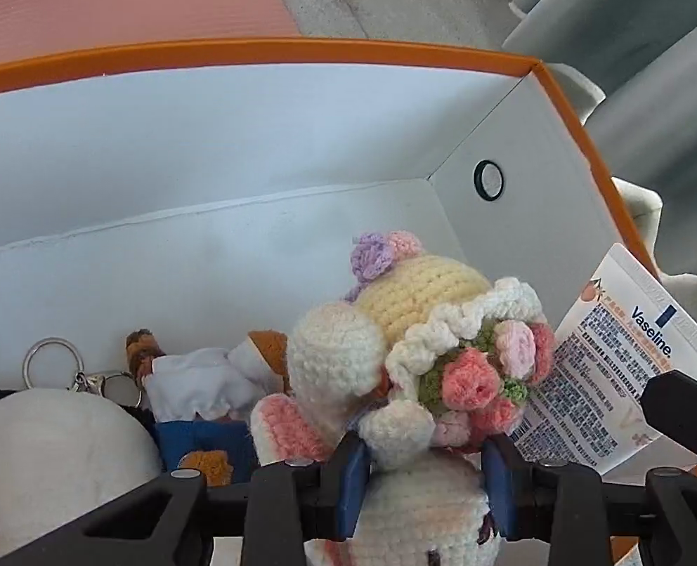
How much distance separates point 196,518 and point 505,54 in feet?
0.75

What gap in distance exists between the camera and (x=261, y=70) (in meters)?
0.18

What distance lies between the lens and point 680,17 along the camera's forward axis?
368 millimetres

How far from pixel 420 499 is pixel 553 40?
43.9 cm

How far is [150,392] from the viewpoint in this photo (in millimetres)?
183

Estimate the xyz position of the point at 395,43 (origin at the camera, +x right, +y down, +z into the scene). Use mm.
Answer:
(16, -96, 195)

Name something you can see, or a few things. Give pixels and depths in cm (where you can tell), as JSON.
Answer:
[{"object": "crocheted doll", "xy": [419, 352], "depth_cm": 12.6}, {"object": "key ring", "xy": [49, 360]}, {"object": "orange-rimmed white box", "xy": [202, 58], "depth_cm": 16.7}]

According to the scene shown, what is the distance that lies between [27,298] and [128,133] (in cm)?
9.7

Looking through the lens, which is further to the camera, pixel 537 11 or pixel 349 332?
pixel 537 11

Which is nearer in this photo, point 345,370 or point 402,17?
point 345,370

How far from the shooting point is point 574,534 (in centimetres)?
6.7

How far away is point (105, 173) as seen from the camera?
206 millimetres

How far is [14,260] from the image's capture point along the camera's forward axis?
219mm

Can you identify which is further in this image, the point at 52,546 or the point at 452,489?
the point at 452,489

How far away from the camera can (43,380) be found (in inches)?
8.19

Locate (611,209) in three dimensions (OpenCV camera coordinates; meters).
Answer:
(0.120, -0.035, 0.218)

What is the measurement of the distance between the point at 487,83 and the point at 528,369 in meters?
0.17

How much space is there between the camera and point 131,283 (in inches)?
9.45
